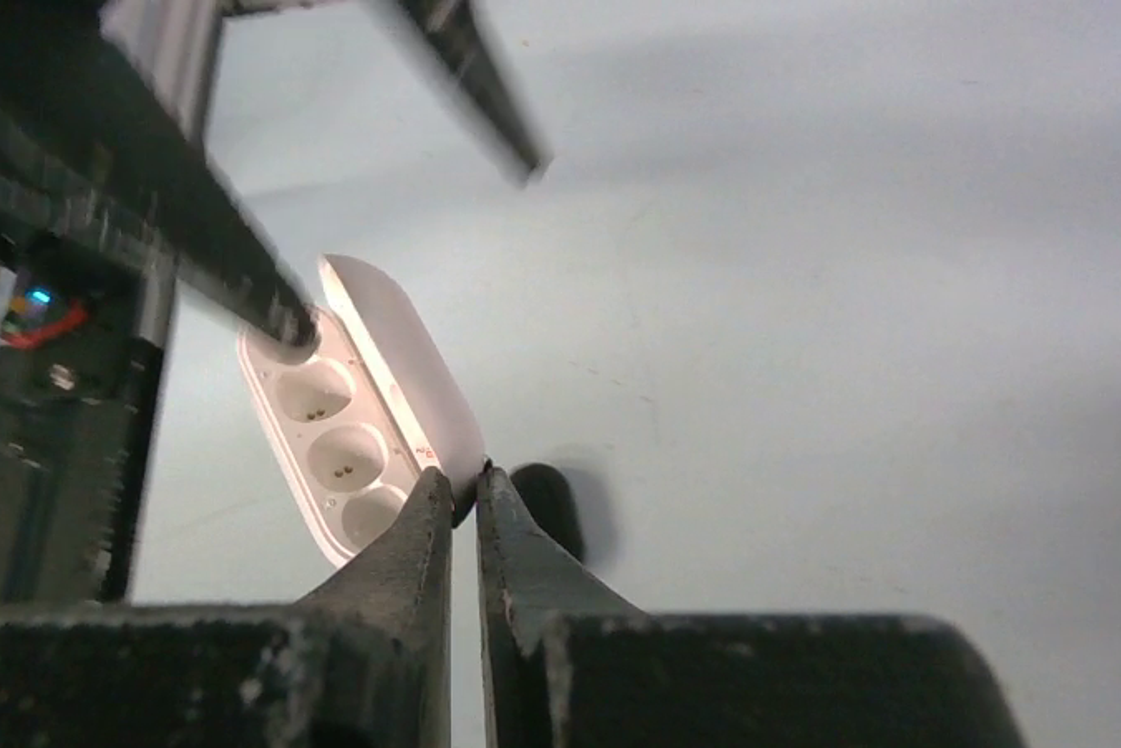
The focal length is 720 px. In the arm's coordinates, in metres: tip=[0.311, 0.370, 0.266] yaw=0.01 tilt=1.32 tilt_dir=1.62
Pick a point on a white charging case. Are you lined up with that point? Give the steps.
White charging case: pixel (367, 418)
Spot straight below the gripper: (466, 482)
Error right in the picture ≈ -0.021 m
Error up in the picture ≈ 0.012 m
Picture right, in the arm's axes = (cos(yaw), sin(yaw)) = (cos(0.01), sin(0.01)) = (1.000, 0.010)
Picture up, in the arm's axes = (-sin(yaw), cos(yaw)) = (-0.010, 1.000)
Move = error right * picture right + error up * picture up = -0.021 * (1.000, 0.010) + 0.012 * (-0.010, 1.000) = (-0.021, 0.012) m
New position = tip + move = (0.311, 0.370) + (-0.021, 0.012) = (0.290, 0.382) m
Distance to move = sqrt((-0.021)^2 + 0.012^2) = 0.024 m
Lined up (within 0.02 m)? 0.024 >= 0.02, so no
